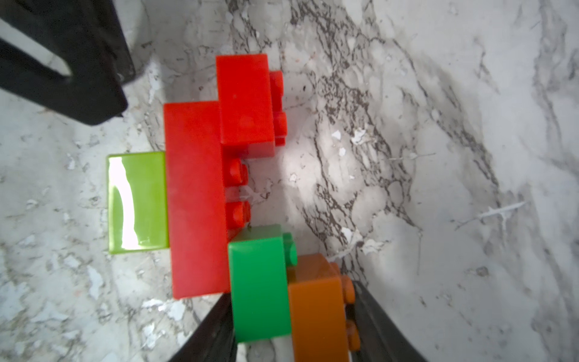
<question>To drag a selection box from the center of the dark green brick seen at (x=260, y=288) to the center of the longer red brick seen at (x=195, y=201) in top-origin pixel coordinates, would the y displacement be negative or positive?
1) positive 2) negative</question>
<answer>2)</answer>
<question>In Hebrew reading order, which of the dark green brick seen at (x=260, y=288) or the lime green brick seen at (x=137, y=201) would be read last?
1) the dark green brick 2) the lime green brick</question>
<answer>2)</answer>
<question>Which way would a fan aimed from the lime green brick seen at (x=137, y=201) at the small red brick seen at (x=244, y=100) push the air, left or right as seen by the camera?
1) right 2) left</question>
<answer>1)</answer>
